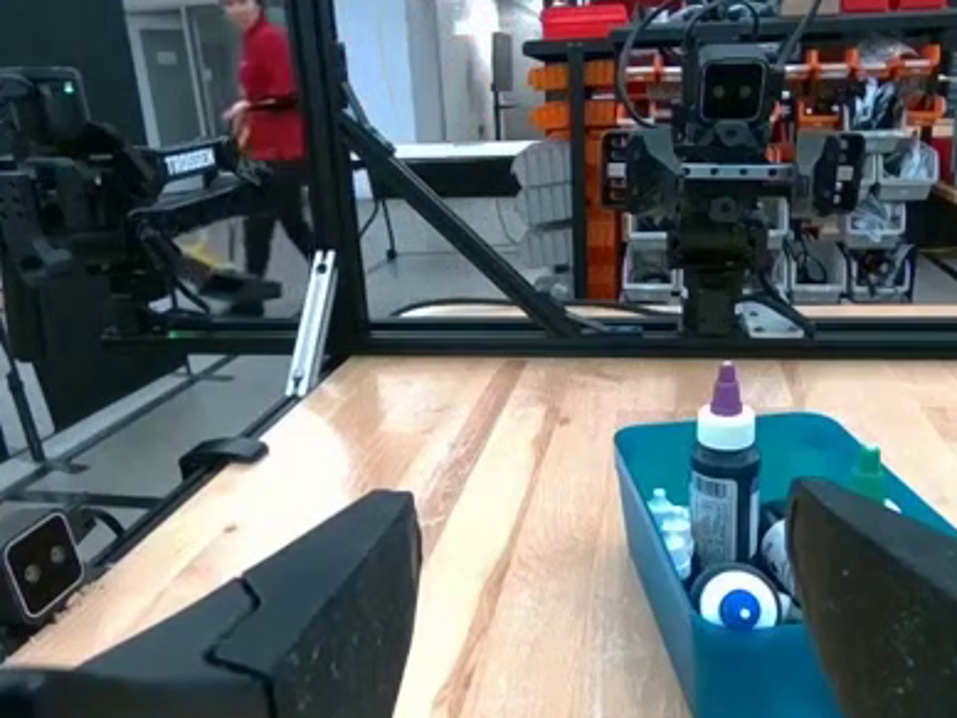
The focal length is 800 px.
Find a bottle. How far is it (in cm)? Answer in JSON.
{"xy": [726, 462], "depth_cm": 34.4}
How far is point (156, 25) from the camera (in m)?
3.73
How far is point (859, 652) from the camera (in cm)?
8.7
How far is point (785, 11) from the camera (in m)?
2.05
